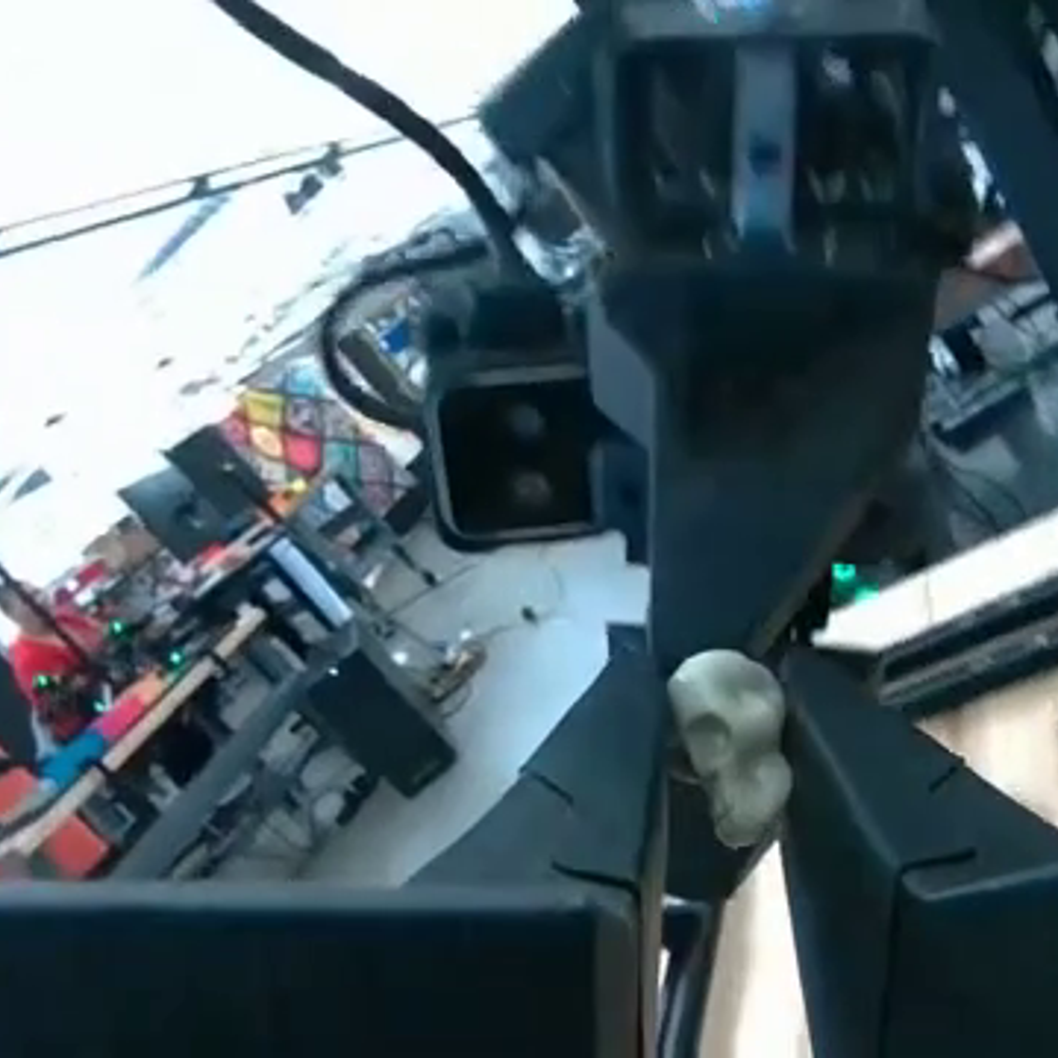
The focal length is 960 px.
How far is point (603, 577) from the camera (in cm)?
417.2
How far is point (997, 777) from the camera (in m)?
0.557
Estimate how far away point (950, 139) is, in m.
0.160
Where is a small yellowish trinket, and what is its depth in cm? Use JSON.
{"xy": [727, 742], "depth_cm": 9.5}
